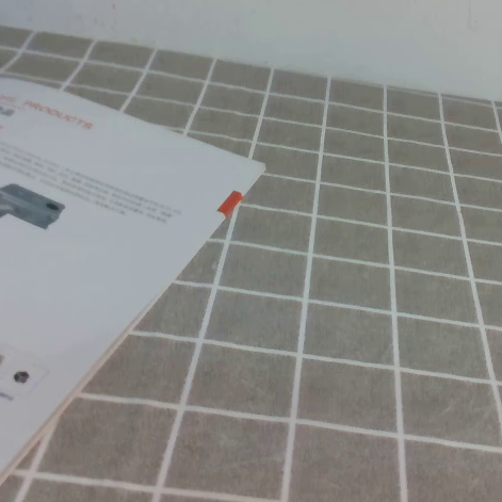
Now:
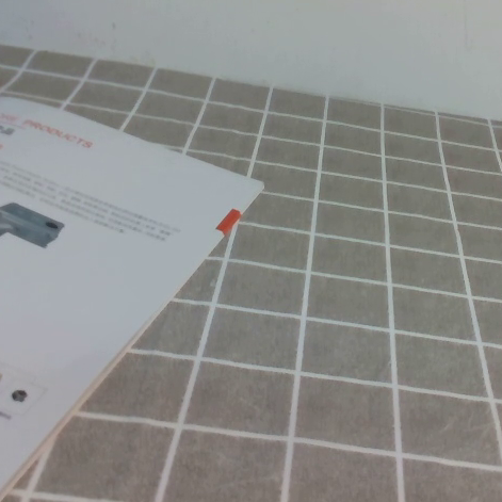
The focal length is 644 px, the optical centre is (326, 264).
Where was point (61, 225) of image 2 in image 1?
[62, 206]
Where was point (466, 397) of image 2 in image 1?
[468, 379]
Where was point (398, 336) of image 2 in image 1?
[400, 318]
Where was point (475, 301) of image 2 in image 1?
[478, 283]
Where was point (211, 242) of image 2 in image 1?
[212, 224]
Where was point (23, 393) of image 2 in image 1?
[25, 375]
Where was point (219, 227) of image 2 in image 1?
[220, 209]
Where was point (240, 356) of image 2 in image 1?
[242, 338]
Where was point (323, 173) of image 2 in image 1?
[325, 154]
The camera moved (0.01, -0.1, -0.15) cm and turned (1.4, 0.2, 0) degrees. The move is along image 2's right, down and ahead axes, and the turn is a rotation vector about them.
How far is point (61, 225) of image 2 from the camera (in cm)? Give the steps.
Match in image 1: (62, 206)
Lens distortion: small
Corrected for the turn = (62, 206) rotated by (-1.4, -0.2, 0) degrees = (60, 222)
Disparity in y = 222 - 225 = -3 px, too small to triangulate
Estimated depth ≈ 36.8 cm
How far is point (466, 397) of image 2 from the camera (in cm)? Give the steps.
Match in image 1: (468, 379)
Lens distortion: small
Corrected for the turn = (468, 379) rotated by (-1.4, -0.2, 0) degrees = (466, 395)
Disparity in y = 395 - 397 = -2 px, too small to triangulate
Estimated depth ≈ 31.8 cm
